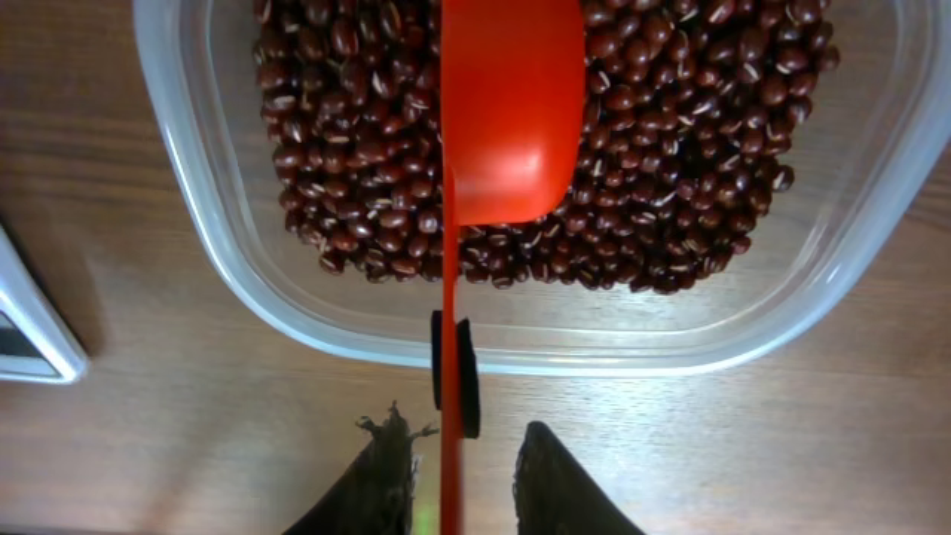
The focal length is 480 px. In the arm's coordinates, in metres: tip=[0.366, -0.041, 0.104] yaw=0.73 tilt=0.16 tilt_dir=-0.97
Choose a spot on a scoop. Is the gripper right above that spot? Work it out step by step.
Scoop: at (513, 39)
Where the gripper would land: (476, 268)
Gap right in the image ≈ 0.007 m
Gap up in the image ≈ 0.068 m
Image right, in the arm's axes = (cos(yaw), sin(yaw)) = (cos(0.73), sin(0.73)) = (0.745, 0.667)
Image up, in the arm's axes = (-sin(yaw), cos(yaw)) = (-0.667, 0.745)
Move = gap right × image right + gap up × image up = 0.007 × (0.745, 0.667) + 0.068 × (-0.667, 0.745) = (-0.040, 0.055) m
Target = tip + move = (0.366, -0.041) + (-0.040, 0.055) = (0.326, 0.014) m
Distance to move = √((-0.040)² + 0.055²) = 0.068 m
Lined up (within 0.02 m)? 0.068 ≥ 0.02, so no
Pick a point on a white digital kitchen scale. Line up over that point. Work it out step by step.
White digital kitchen scale: at (40, 351)
Where the gripper would land: (476, 268)
Gap right in the image ≈ -0.208 m
Gap up in the image ≈ -0.078 m
Image right, in the arm's axes = (cos(yaw), sin(yaw)) = (cos(0.73), sin(0.73)) = (0.745, 0.667)
Image up, in the arm's axes = (-sin(yaw), cos(yaw)) = (-0.667, 0.745)
Move = gap right × image right + gap up × image up = -0.208 × (0.745, 0.667) + (-0.078) × (-0.667, 0.745) = (-0.103, -0.197) m
Target = tip + move = (0.366, -0.041) + (-0.103, -0.197) = (0.263, -0.238) m
Distance to move = √((-0.103)² + (-0.197)²) = 0.222 m
Lined up to begin with (within 0.02 m)? 0.222 ≥ 0.02, so no
